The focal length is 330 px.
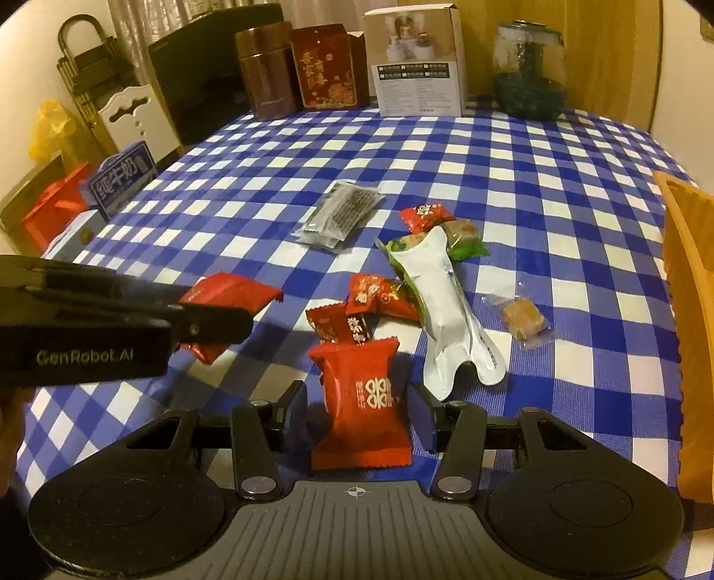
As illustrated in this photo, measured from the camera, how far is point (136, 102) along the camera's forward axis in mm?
1028

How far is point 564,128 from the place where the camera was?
389 millimetres

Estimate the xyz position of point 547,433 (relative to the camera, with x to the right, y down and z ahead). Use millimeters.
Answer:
(51, 33, 74)

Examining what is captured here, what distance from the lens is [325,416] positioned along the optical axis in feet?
0.55

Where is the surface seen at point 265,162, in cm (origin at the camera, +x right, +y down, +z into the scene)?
(-12.1, -19.7, 40.9)

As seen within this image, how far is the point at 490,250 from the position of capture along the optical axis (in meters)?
0.23

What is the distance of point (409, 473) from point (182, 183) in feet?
1.56

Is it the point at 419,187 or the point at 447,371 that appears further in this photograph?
the point at 419,187

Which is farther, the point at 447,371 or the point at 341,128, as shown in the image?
the point at 341,128

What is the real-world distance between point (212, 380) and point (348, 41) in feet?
1.73

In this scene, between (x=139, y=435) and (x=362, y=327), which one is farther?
(x=362, y=327)

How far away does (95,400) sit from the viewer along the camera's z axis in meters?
0.19

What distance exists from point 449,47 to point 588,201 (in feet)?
0.96

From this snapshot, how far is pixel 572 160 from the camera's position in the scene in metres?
0.32

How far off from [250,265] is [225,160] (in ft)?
0.91

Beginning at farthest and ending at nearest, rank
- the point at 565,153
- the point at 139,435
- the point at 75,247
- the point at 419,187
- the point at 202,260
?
the point at 75,247, the point at 565,153, the point at 419,187, the point at 202,260, the point at 139,435

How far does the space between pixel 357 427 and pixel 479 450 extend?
0.07 m

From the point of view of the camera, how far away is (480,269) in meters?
0.22

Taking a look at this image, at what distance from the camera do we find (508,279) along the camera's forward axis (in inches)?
8.39

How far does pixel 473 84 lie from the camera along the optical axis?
19.18 inches

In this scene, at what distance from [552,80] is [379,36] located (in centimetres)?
26.8

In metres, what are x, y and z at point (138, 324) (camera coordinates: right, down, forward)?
(-0.067, 0.005, 0.088)

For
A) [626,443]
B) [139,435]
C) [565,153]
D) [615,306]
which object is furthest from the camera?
[565,153]
